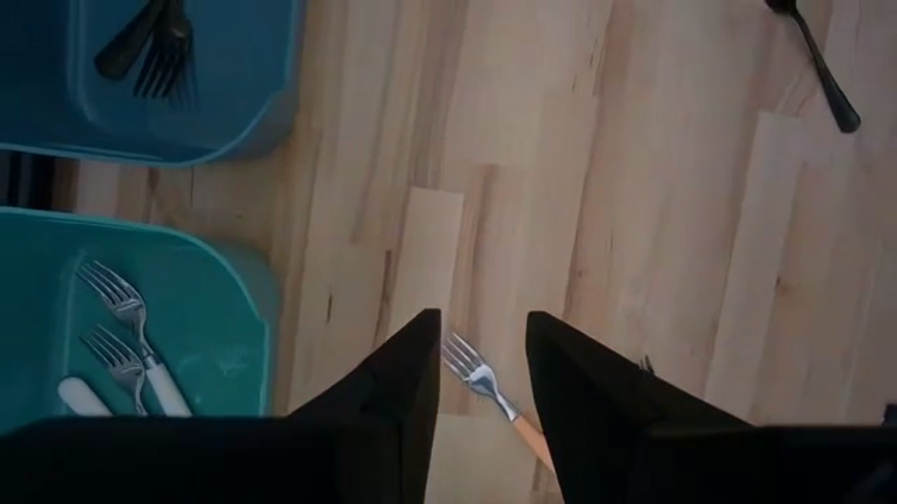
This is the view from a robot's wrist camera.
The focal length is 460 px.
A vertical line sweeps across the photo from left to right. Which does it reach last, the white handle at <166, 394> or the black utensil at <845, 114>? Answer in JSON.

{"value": "the black utensil"}

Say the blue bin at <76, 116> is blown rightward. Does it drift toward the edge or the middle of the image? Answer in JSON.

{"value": "the middle"}

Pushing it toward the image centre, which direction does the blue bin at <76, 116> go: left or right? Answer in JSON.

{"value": "right"}

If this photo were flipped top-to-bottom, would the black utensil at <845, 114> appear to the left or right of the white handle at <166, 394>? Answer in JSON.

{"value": "right"}

